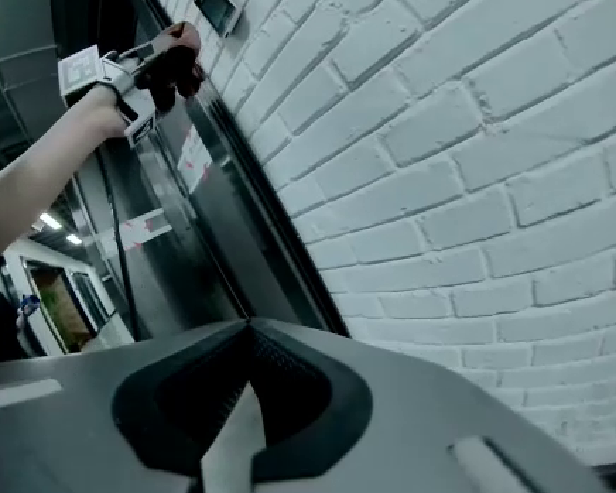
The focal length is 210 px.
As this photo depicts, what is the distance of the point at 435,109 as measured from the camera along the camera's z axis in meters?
0.208

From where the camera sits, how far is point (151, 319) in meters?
1.541

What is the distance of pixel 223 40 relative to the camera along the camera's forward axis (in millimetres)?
284

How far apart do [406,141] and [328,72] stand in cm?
14.2

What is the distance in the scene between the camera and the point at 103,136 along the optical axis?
0.169 metres

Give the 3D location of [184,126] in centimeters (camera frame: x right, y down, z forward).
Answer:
(-58.1, -58.4, 81.2)

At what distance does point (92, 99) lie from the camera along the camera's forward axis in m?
0.138

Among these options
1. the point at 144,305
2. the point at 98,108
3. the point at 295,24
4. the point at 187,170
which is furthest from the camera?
the point at 144,305

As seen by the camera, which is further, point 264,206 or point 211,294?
point 211,294

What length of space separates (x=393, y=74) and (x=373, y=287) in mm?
331

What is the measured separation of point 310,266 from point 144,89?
429 millimetres

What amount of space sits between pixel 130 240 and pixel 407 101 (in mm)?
2086

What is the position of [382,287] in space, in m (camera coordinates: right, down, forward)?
(0.131, 0.073, 0.384)

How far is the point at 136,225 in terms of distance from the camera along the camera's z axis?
1502 mm

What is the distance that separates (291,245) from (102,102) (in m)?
0.401

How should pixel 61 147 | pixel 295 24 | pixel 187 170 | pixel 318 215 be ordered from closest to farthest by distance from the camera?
pixel 61 147 → pixel 295 24 → pixel 318 215 → pixel 187 170

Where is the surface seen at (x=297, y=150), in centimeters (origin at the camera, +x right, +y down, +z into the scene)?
(-1.3, -16.3, 34.3)

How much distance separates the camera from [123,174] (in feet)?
4.689

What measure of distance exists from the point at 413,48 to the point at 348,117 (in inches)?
4.76

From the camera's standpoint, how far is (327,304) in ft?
1.550

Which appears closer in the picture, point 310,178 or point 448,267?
point 448,267

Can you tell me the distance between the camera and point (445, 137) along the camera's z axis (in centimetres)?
22.0

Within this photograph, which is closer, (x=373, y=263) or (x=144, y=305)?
(x=373, y=263)
